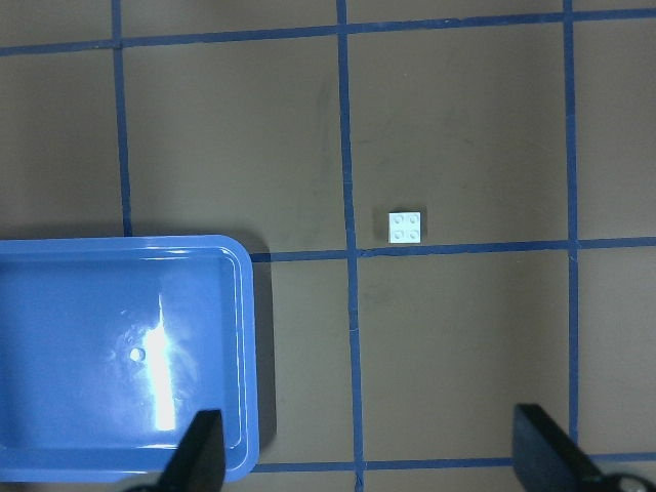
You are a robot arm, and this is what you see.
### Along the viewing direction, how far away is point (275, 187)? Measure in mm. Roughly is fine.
517 mm.

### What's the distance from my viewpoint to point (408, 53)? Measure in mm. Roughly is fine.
504 mm.

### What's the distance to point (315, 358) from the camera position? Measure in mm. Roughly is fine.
528 mm.

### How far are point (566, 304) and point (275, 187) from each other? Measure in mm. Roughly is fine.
340 mm.

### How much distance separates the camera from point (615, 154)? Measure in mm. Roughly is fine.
504 mm.

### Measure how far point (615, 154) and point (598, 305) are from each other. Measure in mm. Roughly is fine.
163 mm.

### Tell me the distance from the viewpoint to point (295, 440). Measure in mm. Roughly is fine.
535 mm.

